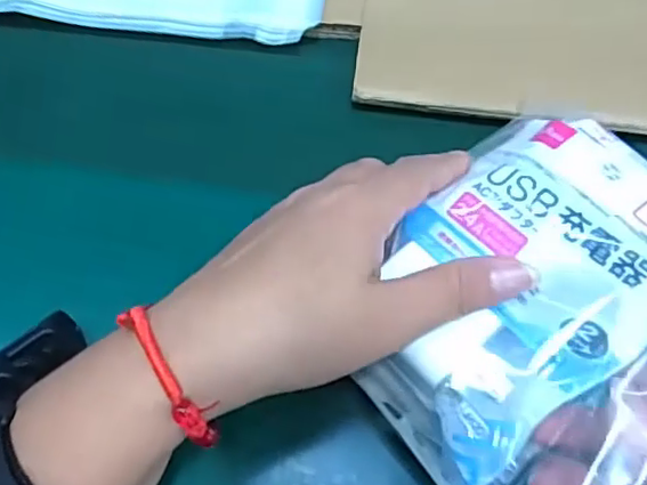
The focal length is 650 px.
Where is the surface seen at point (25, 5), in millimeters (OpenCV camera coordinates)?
(-185, -147, 372)

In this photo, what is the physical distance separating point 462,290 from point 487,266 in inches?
0.51

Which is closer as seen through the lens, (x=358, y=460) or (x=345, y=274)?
(x=345, y=274)

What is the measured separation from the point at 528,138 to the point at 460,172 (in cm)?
3.5

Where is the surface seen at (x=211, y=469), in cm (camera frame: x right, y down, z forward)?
(-5.1, 10.0, 30.3)

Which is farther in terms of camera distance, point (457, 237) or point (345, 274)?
point (457, 237)

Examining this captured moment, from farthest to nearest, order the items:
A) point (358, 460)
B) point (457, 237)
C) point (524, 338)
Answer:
point (358, 460) → point (457, 237) → point (524, 338)

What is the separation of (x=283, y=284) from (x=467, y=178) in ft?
0.36

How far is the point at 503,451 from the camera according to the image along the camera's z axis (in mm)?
252

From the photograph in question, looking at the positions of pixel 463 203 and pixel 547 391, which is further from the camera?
pixel 463 203

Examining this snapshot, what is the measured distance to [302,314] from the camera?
22.0 centimetres

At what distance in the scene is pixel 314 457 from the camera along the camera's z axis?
322 millimetres

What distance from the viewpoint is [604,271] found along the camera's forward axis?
0.26m

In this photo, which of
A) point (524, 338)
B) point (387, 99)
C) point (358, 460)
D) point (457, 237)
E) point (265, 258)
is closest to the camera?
point (265, 258)

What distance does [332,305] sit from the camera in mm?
225

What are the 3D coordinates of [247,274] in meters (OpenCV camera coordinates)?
(-0.026, 0.010, 0.218)

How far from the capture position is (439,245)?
28.3 cm

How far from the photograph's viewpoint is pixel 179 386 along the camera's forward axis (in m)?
0.20

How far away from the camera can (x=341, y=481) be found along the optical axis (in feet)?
0.97

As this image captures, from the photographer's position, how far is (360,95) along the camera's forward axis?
1.188ft

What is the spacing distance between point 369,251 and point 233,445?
5.12 inches

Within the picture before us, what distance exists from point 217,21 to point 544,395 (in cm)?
26.6
